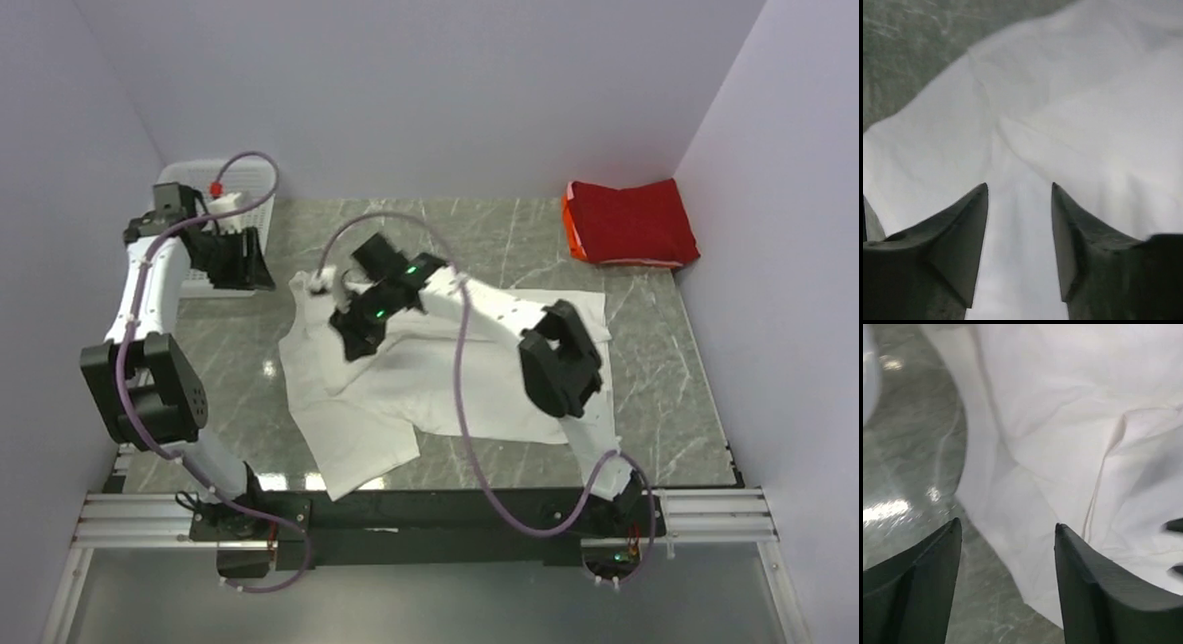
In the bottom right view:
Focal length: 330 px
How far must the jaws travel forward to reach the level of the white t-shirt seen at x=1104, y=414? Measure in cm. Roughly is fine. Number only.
19
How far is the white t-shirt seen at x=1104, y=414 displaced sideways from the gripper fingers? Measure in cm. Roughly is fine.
9 right
